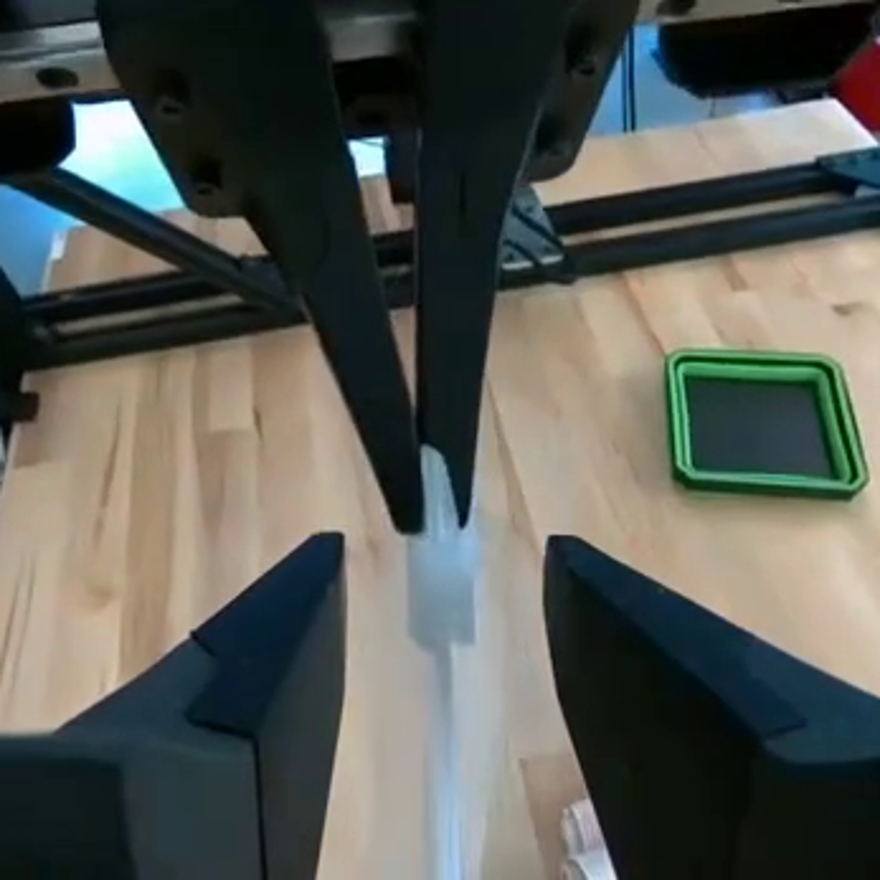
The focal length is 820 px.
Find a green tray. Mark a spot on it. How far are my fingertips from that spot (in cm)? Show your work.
Where the fingertips would meet: pixel (455, 566), depth: about 10.9 cm
Green tray: pixel (762, 419), depth: about 54.3 cm
Forward = object depth - fingertip depth = 54.3 - 10.9 = 43.4 cm
Right of the fingertips: about 24.6 cm
Down from the fingertips: about -2.3 cm
Distance = sqrt(forward^2 + right^2 + down^2) = sqrt(43.4^2 + 24.6^2 + (-2.3)^2) = 49.9 cm
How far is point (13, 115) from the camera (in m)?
0.157
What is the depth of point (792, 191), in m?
0.688
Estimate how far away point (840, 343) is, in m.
0.588
